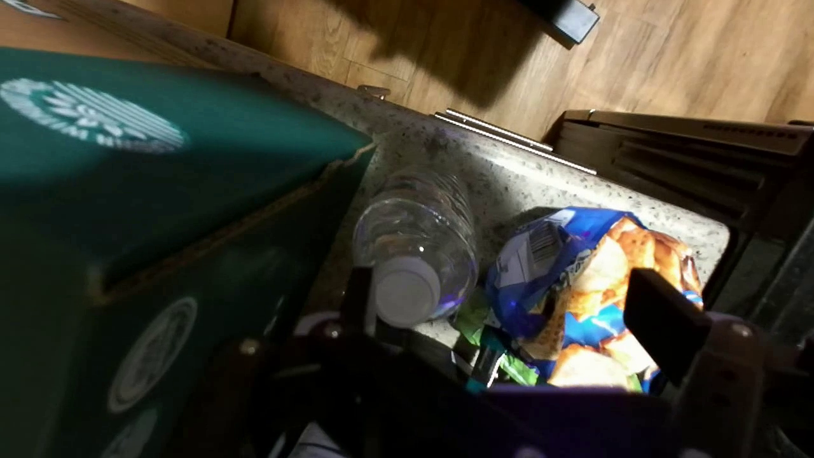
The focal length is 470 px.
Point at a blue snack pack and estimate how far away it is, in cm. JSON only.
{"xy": [569, 256], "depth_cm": 25.9}
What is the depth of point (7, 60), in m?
0.156
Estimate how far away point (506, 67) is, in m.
1.133
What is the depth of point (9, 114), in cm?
12.5
